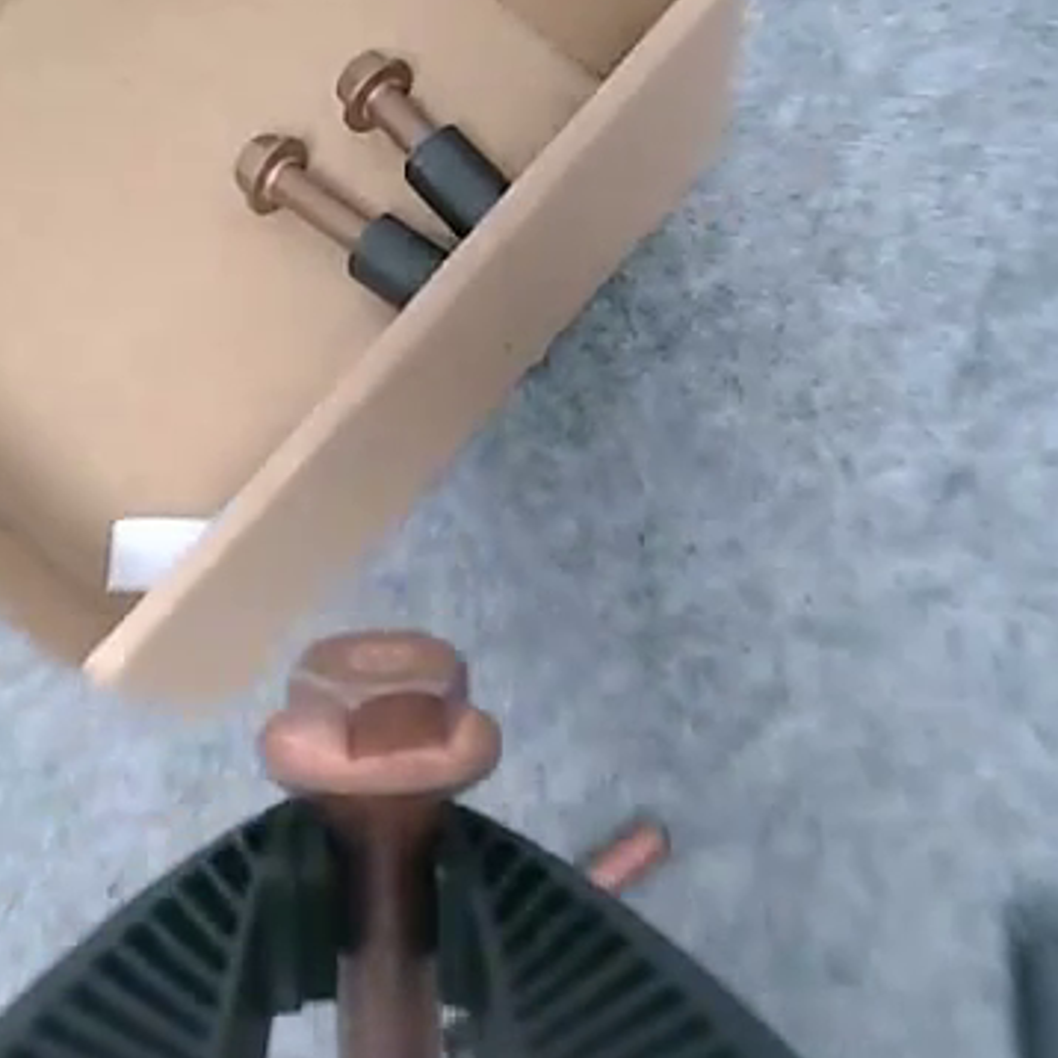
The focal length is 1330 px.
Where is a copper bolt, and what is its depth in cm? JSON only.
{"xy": [373, 84], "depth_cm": 32.5}
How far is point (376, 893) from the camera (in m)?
0.121
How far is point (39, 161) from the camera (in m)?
0.356
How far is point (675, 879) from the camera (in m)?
0.297
